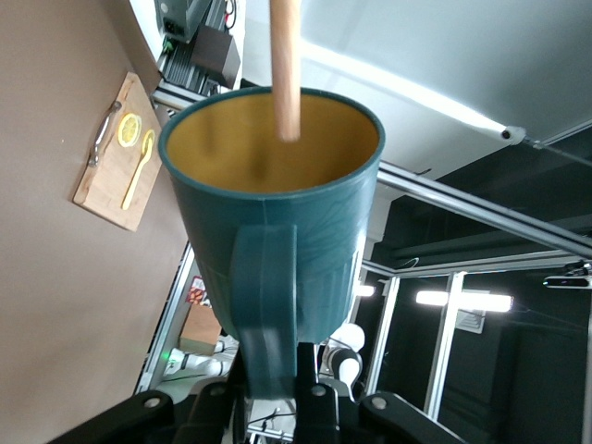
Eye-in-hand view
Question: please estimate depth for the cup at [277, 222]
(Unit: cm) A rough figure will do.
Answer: Somewhere near 11 centimetres.

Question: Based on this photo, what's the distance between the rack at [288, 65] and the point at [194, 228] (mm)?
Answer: The distance is about 65 millimetres.

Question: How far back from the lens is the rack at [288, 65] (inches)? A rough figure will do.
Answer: Its depth is about 5 inches.

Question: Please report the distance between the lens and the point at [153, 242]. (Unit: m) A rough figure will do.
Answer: 1.18 metres or so.

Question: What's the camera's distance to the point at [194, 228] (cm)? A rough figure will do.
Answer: Its depth is about 12 centimetres.

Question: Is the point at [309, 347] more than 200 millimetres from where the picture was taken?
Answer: No

